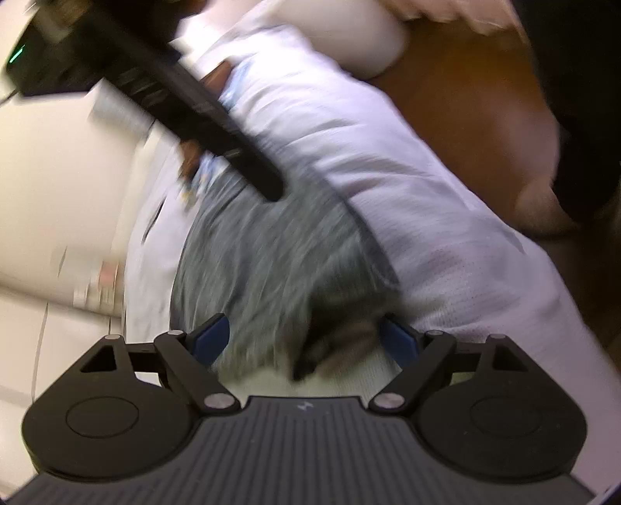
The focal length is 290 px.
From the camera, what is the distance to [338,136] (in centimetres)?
22.5

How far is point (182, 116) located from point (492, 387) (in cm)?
18.1

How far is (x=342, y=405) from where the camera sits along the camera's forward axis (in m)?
0.058

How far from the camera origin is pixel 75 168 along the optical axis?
1.178m

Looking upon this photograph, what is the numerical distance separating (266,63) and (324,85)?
0.758 feet

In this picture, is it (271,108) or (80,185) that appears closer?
(271,108)

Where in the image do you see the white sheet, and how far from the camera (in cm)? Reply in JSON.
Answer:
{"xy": [388, 163], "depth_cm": 19.9}

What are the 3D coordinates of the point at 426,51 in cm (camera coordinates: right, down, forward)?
(41.7, -70.3, 77.8)

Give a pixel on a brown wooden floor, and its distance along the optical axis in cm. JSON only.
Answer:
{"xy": [465, 108], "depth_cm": 64.6}

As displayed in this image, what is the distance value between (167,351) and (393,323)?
96 mm

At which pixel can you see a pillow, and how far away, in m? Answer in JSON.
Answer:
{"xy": [349, 35], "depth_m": 0.779}

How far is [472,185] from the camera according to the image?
61.1cm

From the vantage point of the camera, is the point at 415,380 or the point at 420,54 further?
the point at 420,54

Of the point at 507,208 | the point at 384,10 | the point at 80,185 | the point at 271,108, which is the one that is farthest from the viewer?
the point at 80,185

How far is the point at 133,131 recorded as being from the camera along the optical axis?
1168 millimetres

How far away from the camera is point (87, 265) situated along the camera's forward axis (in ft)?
5.247

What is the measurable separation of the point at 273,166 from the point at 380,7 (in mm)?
1007

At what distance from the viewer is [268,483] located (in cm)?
3.5

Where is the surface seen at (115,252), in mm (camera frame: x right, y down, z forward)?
(-1276, 22, 1578)

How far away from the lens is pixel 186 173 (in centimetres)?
54.9
